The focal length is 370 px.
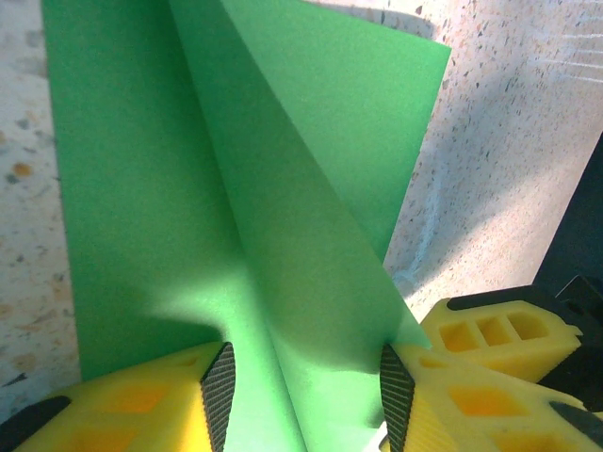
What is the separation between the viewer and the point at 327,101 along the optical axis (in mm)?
86

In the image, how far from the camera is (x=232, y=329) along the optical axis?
93mm

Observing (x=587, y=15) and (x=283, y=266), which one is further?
(x=587, y=15)

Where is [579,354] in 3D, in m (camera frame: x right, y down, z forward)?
(0.088, 0.041, 0.114)

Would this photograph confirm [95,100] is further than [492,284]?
No

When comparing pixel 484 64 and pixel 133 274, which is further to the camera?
pixel 484 64

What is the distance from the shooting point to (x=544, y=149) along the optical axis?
26.1cm

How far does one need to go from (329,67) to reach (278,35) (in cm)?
1.6

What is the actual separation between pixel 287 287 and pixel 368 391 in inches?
2.09

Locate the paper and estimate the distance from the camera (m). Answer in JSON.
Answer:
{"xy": [283, 189], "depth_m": 0.074}

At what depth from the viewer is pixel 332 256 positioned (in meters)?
0.08

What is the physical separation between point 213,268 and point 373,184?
58 millimetres

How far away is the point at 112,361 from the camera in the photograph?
0.07m

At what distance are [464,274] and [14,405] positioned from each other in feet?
0.78

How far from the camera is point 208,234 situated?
0.251ft

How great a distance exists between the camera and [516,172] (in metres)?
0.23

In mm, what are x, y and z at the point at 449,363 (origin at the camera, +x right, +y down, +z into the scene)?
(31, 28, 75)

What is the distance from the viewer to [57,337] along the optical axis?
62mm
